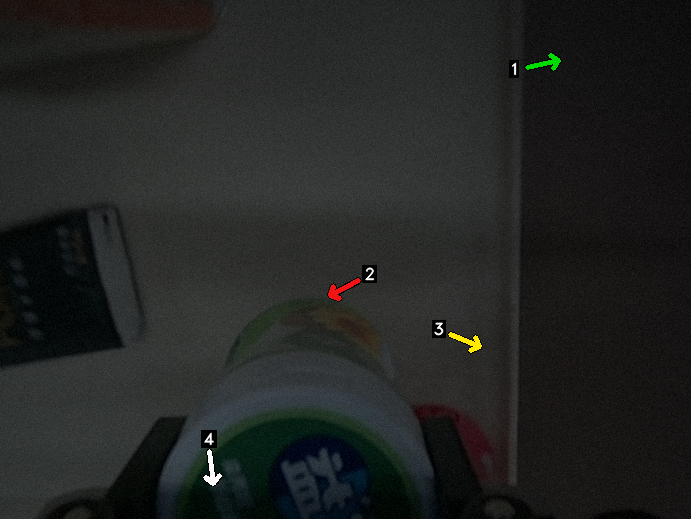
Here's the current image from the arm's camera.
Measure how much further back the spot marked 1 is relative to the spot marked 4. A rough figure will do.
approximately 5 inches
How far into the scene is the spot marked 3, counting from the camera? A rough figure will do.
approximately 11 inches
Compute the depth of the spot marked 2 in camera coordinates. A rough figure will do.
approximately 11 inches
